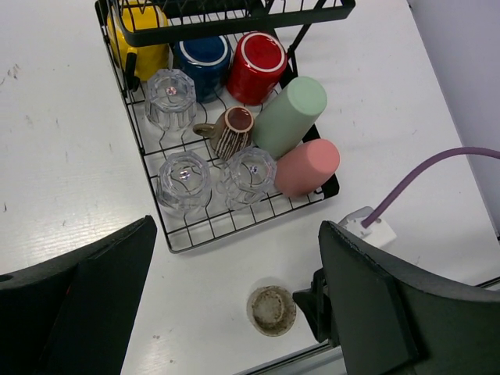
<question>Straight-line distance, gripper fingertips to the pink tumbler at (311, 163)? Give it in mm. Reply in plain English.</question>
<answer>294 millimetres from the fingertips.</answer>
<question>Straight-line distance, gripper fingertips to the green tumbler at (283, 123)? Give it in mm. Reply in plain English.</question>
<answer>318 millimetres from the fingertips.</answer>
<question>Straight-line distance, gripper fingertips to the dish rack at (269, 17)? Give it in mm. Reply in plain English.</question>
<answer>261 millimetres from the fingertips.</answer>
